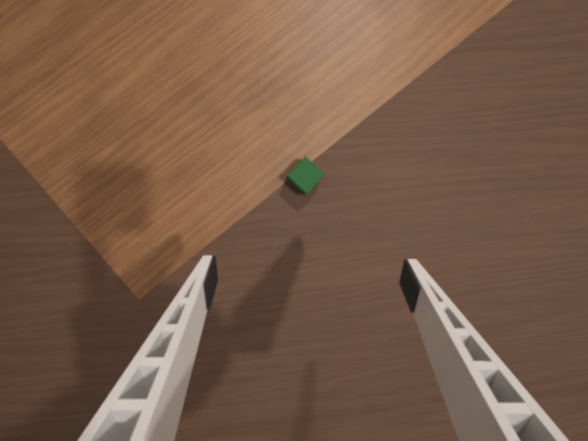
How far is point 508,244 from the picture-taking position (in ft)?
0.918

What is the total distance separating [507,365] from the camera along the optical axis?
0.283 m

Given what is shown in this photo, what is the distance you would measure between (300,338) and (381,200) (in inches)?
4.71

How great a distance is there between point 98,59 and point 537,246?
0.353 metres

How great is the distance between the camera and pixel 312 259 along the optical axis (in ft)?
0.881

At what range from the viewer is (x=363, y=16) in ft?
0.868

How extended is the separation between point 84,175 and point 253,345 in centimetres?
17.2

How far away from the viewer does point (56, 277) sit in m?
0.255

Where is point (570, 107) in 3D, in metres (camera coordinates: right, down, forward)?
(0.214, -0.088, 0.280)

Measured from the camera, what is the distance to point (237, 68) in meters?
0.259

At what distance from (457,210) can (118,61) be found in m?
0.269

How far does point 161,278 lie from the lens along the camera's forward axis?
26.0cm

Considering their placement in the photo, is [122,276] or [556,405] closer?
[122,276]

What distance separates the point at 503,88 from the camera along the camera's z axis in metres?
0.275

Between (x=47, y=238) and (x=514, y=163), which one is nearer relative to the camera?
(x=47, y=238)

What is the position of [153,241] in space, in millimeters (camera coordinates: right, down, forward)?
(-100, 15, 259)

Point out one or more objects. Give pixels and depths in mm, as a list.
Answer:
- cube (305,175): 247 mm

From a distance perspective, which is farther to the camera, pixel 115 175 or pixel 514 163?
pixel 514 163
